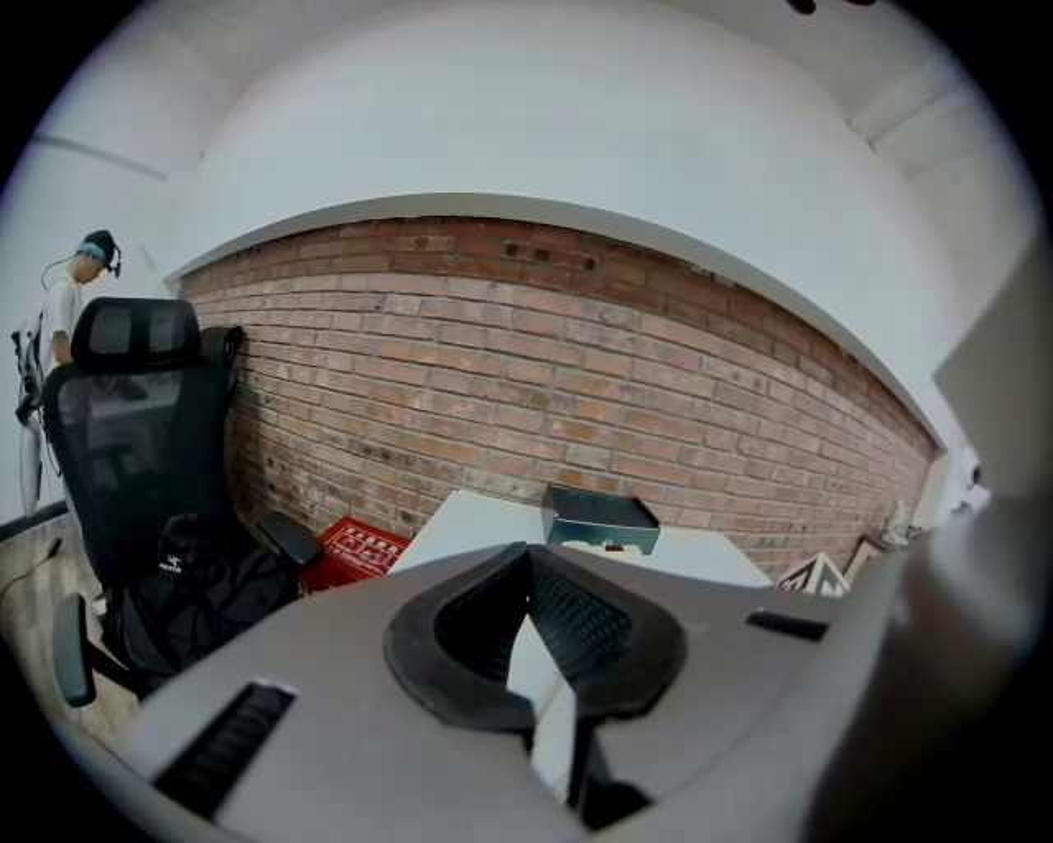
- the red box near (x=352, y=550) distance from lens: 55.9cm
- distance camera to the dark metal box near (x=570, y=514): 49.2cm
